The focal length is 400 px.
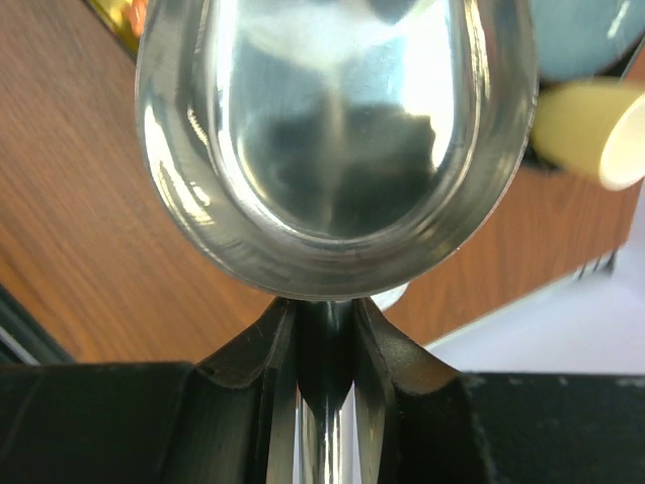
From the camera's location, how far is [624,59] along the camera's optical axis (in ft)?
1.27

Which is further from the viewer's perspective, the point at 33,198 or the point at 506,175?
the point at 33,198

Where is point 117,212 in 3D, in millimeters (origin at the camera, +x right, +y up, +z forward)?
(-160, 23, 313)

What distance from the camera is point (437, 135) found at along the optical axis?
0.12m

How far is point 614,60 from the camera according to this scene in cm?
37.8

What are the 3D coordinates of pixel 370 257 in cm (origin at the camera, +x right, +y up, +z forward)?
(1.4, -0.5, 11.7)

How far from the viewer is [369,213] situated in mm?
119

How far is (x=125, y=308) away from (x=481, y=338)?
49.0cm

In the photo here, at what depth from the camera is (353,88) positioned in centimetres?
11.6

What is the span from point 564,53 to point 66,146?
42.6cm

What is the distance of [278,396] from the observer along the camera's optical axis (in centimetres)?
7.9

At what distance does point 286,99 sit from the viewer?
11.7cm

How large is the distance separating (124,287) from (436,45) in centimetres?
32.2

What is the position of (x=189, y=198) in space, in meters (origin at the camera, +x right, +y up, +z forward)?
(-0.039, 0.013, 0.117)

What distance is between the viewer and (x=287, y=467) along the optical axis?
91 mm

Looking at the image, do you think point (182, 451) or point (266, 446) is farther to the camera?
point (266, 446)

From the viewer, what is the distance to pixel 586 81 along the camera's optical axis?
0.37 metres

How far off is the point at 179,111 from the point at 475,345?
576 mm

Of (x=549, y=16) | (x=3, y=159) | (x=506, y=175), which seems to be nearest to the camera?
(x=506, y=175)

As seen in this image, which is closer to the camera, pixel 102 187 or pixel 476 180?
pixel 476 180

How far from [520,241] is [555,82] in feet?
0.65

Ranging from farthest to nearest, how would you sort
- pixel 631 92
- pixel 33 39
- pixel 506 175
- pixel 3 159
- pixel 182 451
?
pixel 631 92, pixel 3 159, pixel 33 39, pixel 506 175, pixel 182 451

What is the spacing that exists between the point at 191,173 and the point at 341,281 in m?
0.05
